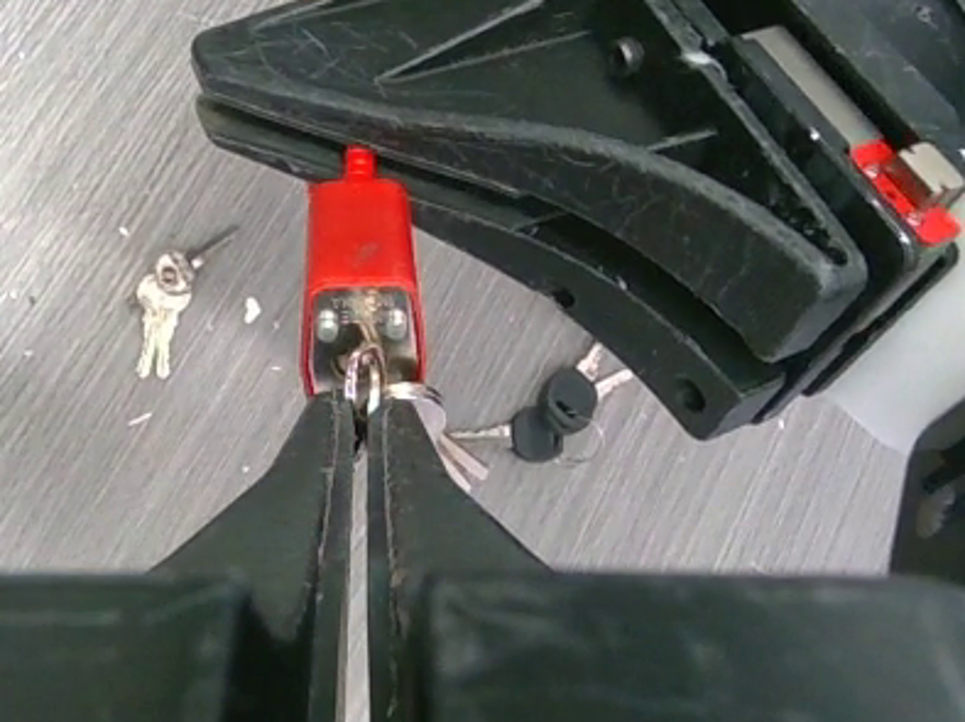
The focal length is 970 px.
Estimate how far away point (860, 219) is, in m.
0.149
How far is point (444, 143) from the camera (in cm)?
17.2
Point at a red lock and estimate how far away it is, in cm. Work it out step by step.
Pixel: (363, 277)
Edges: (307, 270), (415, 270)
Apparent span = 415 - 307 = 108 px
Actual span ≈ 1.6 cm
Depth = focal length * actual span / apparent span = 970 * 1.6 / 108 = 14.4 cm
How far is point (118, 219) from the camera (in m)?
0.391
